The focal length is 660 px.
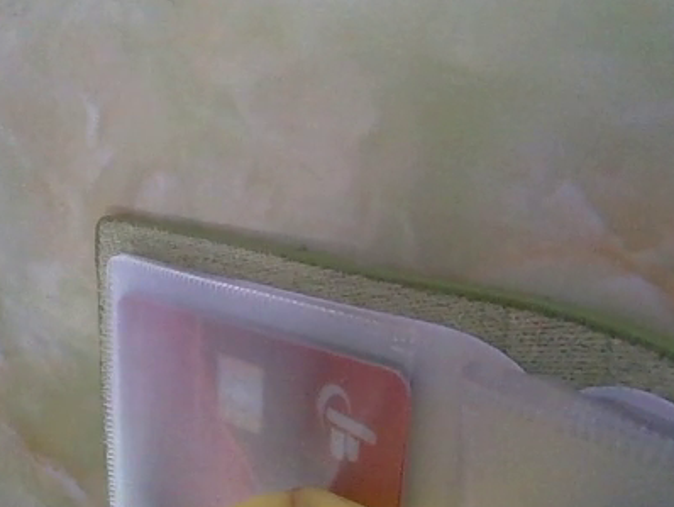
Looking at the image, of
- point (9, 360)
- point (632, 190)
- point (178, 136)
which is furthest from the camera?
point (9, 360)

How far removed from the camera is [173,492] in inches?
4.65

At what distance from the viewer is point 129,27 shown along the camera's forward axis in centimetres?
10.4

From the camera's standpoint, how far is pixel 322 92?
8.8 cm

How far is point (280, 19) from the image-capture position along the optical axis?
0.089 m

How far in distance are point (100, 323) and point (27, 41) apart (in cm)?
5.5

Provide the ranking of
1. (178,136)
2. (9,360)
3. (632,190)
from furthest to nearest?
(9,360)
(178,136)
(632,190)

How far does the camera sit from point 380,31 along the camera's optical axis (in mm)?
82

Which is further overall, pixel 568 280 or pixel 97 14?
pixel 97 14

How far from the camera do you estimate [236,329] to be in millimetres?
102

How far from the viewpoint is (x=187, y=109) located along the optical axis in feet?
0.332

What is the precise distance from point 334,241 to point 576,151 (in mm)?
33

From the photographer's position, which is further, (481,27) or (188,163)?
(188,163)

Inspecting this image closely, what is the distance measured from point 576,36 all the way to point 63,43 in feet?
0.284

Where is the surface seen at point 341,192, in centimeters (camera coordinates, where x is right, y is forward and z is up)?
(0.0, 8.9, 0.8)

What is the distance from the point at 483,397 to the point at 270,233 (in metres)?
0.038

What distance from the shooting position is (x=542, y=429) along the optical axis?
79mm

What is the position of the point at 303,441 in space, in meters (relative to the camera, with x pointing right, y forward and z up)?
(-0.005, 0.098, -0.028)

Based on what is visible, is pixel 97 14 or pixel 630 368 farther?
pixel 97 14

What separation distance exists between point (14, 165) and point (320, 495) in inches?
3.62

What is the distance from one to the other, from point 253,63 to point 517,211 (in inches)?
1.66

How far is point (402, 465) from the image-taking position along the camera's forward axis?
89 millimetres

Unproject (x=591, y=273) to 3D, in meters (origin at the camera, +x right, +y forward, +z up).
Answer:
(0.028, 0.074, -0.002)
